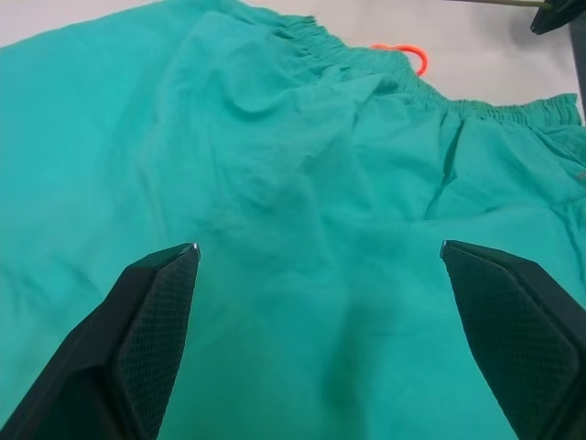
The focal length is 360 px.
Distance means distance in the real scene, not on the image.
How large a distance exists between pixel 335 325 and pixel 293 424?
4.2 centimetres

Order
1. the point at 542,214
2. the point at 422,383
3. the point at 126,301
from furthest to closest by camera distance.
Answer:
the point at 542,214 → the point at 422,383 → the point at 126,301

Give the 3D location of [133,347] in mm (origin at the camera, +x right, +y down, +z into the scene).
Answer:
(-28, 22, 63)

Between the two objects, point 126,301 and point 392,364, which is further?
point 392,364

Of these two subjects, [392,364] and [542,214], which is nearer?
[392,364]

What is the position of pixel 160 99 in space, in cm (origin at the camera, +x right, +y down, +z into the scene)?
(-7.6, -7.0, 20.4)

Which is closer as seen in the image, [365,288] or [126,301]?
[126,301]

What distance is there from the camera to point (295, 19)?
0.279 metres

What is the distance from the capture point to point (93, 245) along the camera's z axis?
0.533 ft

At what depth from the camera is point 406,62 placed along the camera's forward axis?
256 mm

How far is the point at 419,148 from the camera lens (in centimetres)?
21.6

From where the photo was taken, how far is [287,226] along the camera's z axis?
0.588ft

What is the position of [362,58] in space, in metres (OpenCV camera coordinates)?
(0.049, -0.118, 0.258)

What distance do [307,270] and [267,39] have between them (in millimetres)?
164

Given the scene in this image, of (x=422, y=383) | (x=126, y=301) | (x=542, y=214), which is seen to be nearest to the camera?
(x=126, y=301)

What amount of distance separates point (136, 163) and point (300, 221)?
91 mm

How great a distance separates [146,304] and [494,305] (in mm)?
73

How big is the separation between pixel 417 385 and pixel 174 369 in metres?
0.100

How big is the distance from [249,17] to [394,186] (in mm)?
169

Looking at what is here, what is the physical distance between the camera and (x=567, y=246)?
0.625 feet

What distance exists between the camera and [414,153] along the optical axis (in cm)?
21.3

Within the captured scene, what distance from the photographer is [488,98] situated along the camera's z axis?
28.7cm

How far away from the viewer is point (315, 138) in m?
0.198
